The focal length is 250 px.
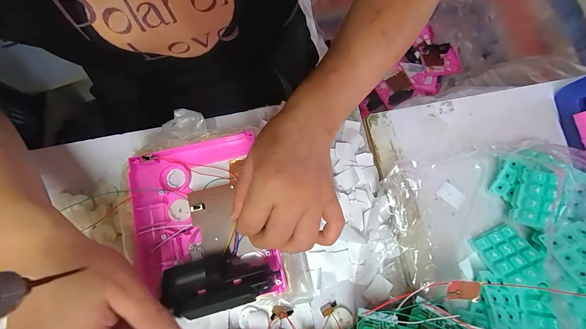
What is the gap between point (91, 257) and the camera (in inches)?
7.20

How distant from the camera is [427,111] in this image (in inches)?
12.48

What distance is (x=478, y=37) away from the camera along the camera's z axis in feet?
3.25

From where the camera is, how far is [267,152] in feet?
0.68

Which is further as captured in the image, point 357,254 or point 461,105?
point 461,105

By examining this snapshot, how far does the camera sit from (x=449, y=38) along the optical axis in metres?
1.05

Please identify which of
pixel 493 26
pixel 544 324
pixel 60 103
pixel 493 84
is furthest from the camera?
pixel 493 26

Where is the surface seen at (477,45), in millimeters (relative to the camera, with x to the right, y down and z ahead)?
(723, -469, 992)

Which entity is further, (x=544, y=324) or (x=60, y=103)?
(x=60, y=103)

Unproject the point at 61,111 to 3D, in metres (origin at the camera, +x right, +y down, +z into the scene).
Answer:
(-0.742, -0.170, 0.810)

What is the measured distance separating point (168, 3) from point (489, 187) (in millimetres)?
365

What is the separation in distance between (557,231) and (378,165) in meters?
0.18

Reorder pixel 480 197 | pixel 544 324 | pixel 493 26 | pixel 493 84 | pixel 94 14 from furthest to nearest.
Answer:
pixel 493 26 > pixel 493 84 > pixel 480 197 > pixel 544 324 > pixel 94 14

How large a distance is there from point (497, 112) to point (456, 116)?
54 millimetres

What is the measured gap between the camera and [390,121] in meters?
0.31

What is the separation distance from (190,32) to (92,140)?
0.21 m

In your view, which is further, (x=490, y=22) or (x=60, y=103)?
(x=490, y=22)

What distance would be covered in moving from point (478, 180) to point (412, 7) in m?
0.21

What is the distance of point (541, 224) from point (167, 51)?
1.307ft

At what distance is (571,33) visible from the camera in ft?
2.36

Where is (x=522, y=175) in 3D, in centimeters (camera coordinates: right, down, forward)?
(24.8, 1.2, 27.3)

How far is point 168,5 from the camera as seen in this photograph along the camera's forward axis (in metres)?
0.18

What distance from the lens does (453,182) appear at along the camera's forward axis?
0.971 ft
